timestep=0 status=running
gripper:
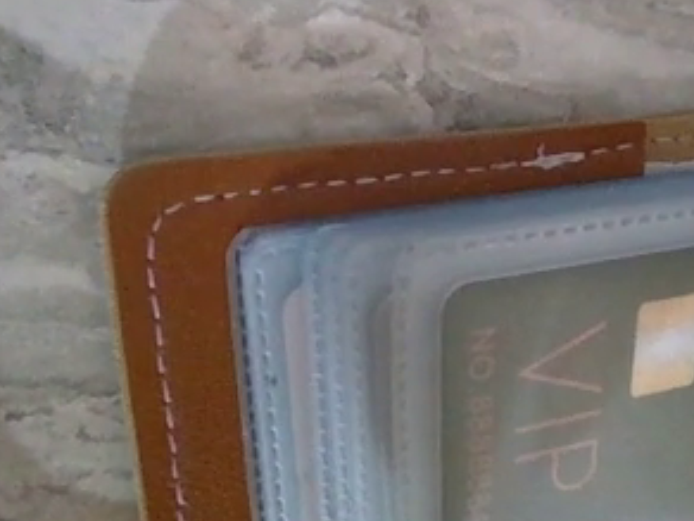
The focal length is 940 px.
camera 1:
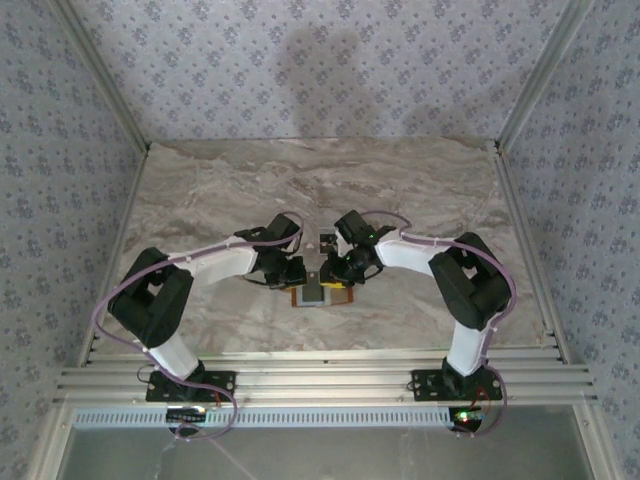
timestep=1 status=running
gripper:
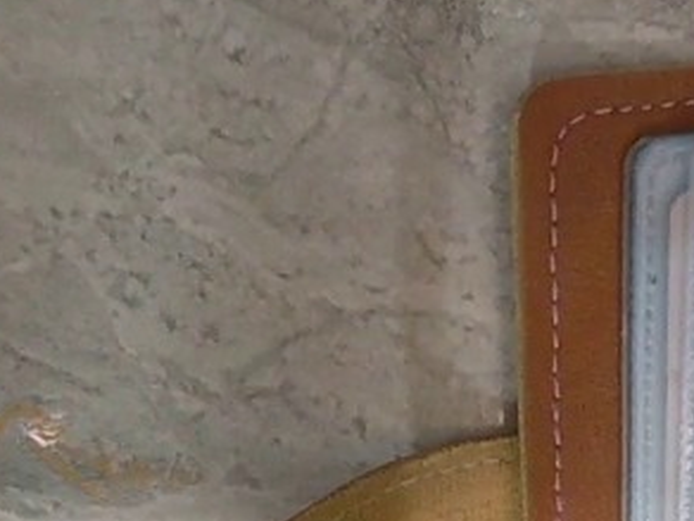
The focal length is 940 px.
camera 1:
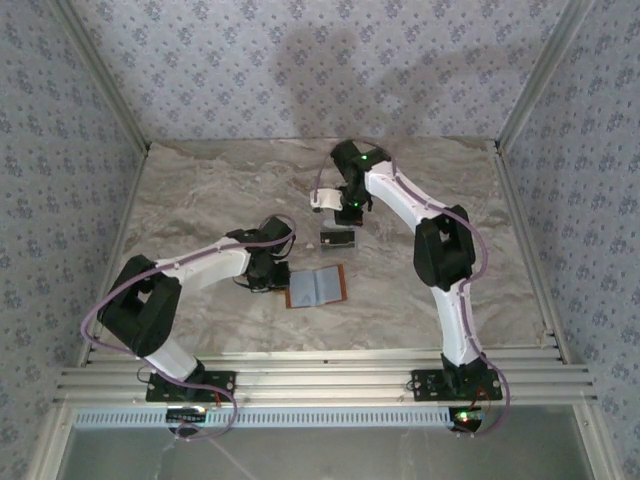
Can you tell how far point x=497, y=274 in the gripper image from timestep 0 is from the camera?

9.1 cm

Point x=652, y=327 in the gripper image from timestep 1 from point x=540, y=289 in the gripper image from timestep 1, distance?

1.3 cm

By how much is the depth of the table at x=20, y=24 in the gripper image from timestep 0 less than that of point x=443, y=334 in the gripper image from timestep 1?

2.2 cm

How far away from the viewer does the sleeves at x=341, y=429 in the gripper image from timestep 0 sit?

9.4 cm

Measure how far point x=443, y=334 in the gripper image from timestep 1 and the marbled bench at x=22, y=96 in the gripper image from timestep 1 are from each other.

5.0 cm

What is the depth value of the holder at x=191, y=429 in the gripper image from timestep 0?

9.4 cm

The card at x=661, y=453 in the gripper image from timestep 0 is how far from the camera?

10.4 cm

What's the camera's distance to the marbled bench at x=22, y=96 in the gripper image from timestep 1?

9.5 cm

